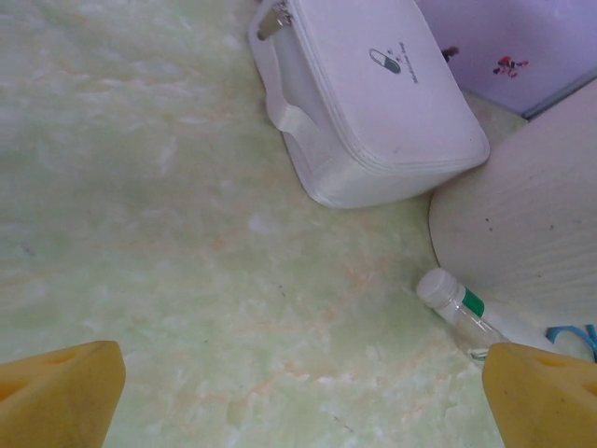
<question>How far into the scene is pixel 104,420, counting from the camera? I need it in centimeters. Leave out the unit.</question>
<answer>8.7</answer>
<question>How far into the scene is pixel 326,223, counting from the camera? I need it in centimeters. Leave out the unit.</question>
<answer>37.9</answer>
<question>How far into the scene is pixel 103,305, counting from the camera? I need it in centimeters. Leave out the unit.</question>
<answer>25.1</answer>
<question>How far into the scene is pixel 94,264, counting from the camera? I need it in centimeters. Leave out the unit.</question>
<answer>25.8</answer>
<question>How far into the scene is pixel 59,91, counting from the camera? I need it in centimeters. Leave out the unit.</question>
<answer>29.1</answer>
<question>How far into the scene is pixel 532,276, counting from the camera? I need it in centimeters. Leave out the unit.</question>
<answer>36.0</answer>
